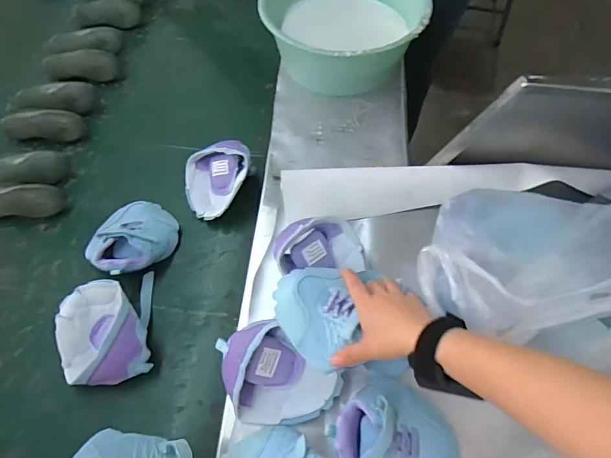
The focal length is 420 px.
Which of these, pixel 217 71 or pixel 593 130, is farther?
pixel 217 71

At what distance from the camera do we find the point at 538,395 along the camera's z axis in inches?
11.42

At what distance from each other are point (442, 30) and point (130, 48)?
0.70 metres

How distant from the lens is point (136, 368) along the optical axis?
538mm

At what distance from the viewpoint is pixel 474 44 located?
77.20 inches

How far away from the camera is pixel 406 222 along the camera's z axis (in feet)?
2.14

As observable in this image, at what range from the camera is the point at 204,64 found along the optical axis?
2.956 feet

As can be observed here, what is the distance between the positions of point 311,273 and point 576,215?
12.37 inches

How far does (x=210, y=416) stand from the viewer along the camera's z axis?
54.8 cm

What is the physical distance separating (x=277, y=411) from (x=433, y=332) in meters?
0.24

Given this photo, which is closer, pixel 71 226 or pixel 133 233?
pixel 133 233

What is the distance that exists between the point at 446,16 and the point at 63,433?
105.9 cm

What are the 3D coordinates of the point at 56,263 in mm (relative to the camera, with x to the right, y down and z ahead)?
(-388, 54, 650)

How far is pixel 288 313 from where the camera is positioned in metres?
0.50

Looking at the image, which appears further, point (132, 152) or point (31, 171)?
point (132, 152)

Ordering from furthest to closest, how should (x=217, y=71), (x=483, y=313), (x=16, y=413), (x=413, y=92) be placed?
1. (x=413, y=92)
2. (x=217, y=71)
3. (x=16, y=413)
4. (x=483, y=313)

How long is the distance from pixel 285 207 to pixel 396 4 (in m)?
0.50

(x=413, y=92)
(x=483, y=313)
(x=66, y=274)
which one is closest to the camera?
(x=483, y=313)

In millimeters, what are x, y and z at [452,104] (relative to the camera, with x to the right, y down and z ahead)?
(645, -548, 1832)

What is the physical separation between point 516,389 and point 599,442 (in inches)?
2.19

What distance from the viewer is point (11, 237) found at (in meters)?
0.67

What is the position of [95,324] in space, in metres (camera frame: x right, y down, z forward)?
(-0.290, 0.132, 0.575)

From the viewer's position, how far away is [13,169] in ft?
2.27
